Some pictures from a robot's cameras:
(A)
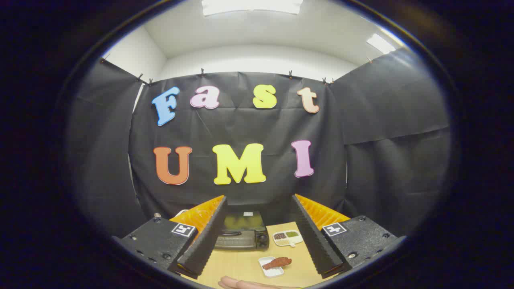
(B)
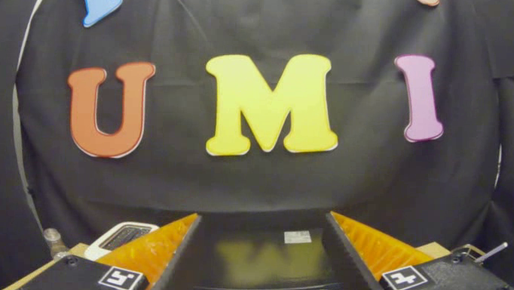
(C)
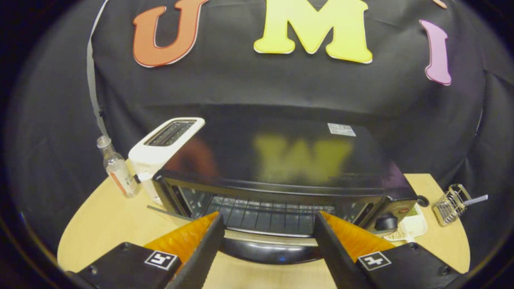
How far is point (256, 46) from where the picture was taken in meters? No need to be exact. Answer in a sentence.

I'd estimate 0.43 m.

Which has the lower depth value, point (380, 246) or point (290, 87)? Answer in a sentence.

That's point (380, 246).

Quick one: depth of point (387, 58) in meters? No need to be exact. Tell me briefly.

Maybe 0.37 m.

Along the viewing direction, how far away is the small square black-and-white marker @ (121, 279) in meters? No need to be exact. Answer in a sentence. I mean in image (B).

The camera is 0.06 m from the small square black-and-white marker @ (121, 279).

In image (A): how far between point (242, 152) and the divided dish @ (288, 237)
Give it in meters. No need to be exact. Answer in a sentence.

My estimate is 0.67 m.

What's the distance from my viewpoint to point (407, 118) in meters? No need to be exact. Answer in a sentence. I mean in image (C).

The depth is 0.46 m.

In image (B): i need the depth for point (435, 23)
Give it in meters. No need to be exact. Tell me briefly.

Somewhere near 0.59 m.

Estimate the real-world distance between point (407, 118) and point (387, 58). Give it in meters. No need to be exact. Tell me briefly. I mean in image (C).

approx 0.26 m

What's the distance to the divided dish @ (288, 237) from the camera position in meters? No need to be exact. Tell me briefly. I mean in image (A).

About 0.44 m from the camera.

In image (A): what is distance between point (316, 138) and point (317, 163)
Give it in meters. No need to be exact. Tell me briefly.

0.24 m or so.

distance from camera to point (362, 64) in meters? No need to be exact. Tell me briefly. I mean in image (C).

Depth: 0.41 m.

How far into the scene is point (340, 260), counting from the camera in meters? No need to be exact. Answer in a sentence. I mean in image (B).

The depth is 0.11 m.

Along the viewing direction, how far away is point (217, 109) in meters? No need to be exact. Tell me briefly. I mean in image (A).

0.88 m from the camera.

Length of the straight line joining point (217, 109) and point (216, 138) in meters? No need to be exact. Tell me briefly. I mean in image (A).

0.25 m or so.

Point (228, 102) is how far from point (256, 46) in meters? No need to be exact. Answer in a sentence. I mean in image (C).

My estimate is 0.21 m.

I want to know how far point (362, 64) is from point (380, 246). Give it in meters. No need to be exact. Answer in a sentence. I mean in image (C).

I'd say 0.54 m.

